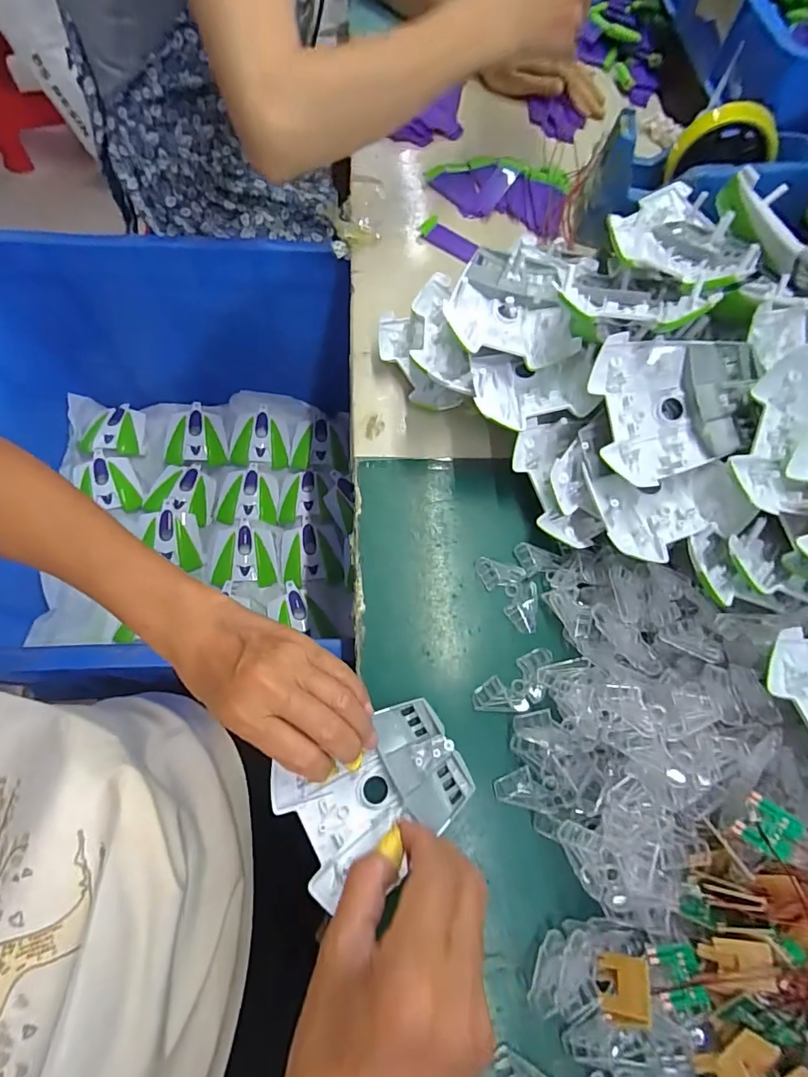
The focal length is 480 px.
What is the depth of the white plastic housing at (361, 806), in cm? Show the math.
Edge pixels: (276, 816), (445, 728)
Physical size ≈ 11.8 cm
Size in pixels = √((445 − 276)² + (816 − 728)²) = 191 px
Distance from the camera = focal length × physical size ÷ size in pixels = 480 × 11.8 ÷ 191 = 29.7 cm
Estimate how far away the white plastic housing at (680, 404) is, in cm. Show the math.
Edge pixels: (588, 390), (751, 390)
Physical size ≈ 11.2 cm
Size in pixels = 751 − 588 = 163 px
Distance from the camera = focal length × physical size ÷ size in pixels = 480 × 11.2 ÷ 163 = 33.0 cm
